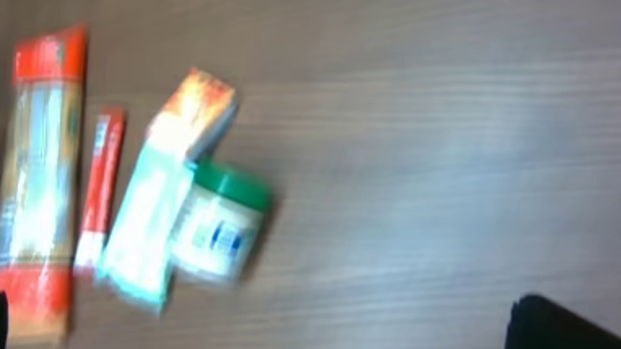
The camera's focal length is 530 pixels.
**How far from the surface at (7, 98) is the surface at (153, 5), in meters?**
0.205 m

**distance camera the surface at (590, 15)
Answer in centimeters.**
41.5 cm

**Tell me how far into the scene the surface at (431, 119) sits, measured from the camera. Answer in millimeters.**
436 mm

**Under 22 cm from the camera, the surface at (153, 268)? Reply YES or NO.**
NO

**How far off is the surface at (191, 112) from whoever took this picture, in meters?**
0.463 m

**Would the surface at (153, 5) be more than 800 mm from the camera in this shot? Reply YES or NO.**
NO

